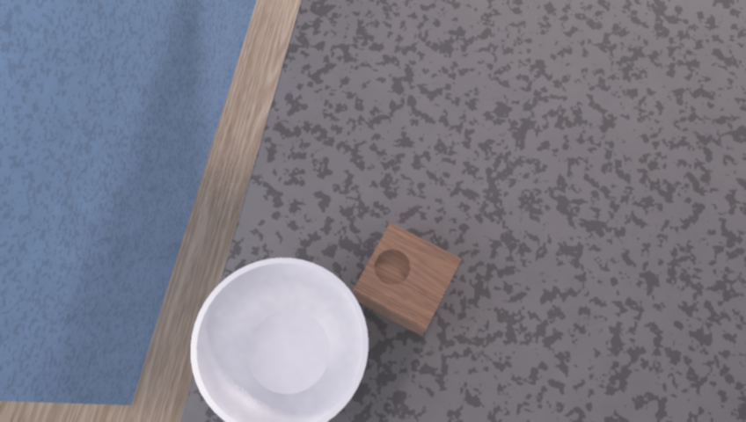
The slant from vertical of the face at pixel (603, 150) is 90 deg.
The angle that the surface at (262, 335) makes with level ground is 0 deg.
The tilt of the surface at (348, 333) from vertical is 33 deg.
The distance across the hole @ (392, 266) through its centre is 1.4 inches.
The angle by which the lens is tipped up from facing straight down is 17 deg.
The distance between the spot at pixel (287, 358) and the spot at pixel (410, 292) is 5.6 inches.
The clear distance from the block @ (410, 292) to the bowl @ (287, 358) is 0.2 inches.
